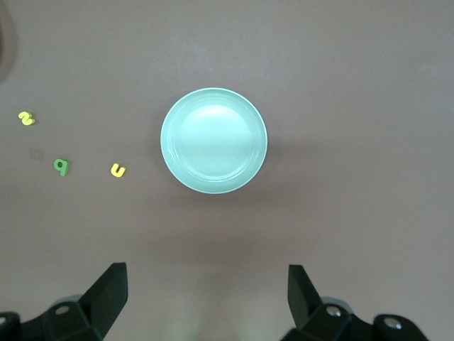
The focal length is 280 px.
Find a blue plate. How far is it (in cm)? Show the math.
Position in the image: (213, 133)
Endpoints: (160, 141), (267, 141)
Span in the image = 267 - 160 = 107 px
Real span ≈ 19.8 cm
Depth = focal length * real span / span in the image = 280 * 19.8 / 107 = 51.8 cm
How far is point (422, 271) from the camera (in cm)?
60.9
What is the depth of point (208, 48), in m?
0.50
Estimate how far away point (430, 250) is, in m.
0.60
